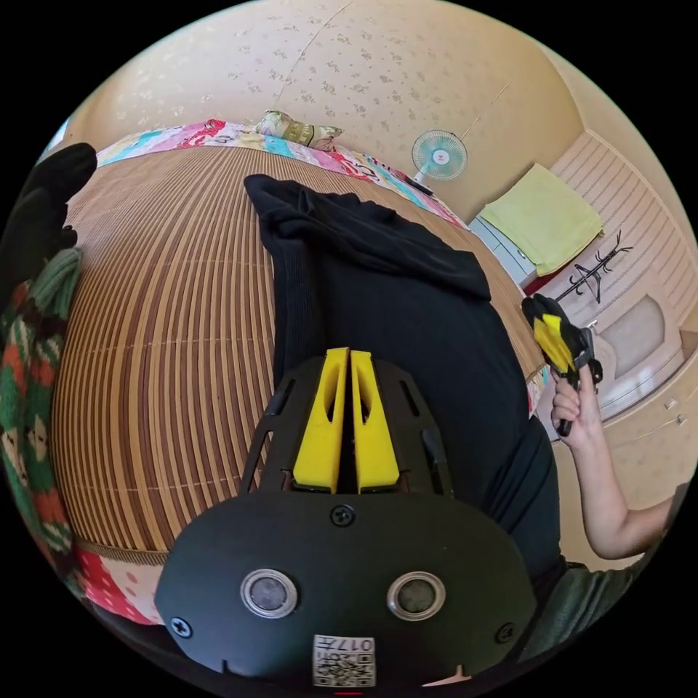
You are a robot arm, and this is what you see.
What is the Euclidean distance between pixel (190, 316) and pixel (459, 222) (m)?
The distance is about 1.73 meters.
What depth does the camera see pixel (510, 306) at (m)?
Around 0.75 meters.
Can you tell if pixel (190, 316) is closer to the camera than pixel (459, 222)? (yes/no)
yes
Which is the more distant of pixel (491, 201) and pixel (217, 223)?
Pixel (491, 201) is farther.
